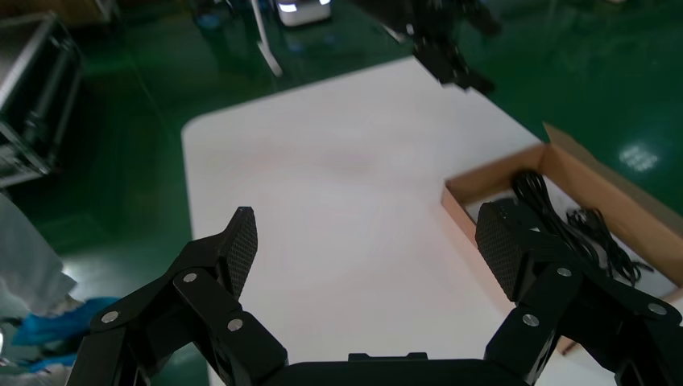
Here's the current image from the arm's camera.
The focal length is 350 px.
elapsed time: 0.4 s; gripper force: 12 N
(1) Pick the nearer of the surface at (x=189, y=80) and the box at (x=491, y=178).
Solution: box at (x=491, y=178)
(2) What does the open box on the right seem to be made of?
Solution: It seems to be made of brown cardboard.
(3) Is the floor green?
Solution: Yes, the floor is green.
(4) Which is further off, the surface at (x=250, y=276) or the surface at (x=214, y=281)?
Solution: surface at (x=250, y=276)
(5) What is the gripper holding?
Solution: Nothing
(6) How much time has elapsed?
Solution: 0.4 s
